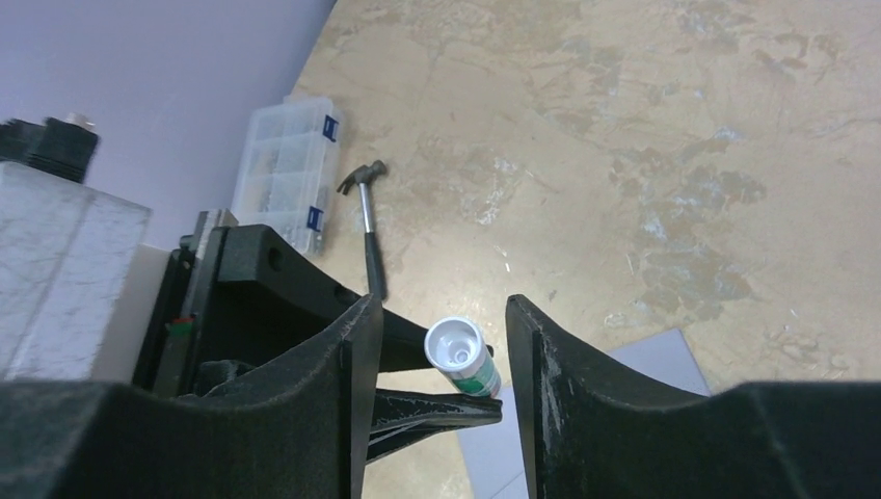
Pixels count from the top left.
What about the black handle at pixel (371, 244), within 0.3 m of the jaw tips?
No.
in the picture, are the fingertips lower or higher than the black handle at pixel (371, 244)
Lower.
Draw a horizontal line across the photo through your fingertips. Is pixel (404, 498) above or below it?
Below.
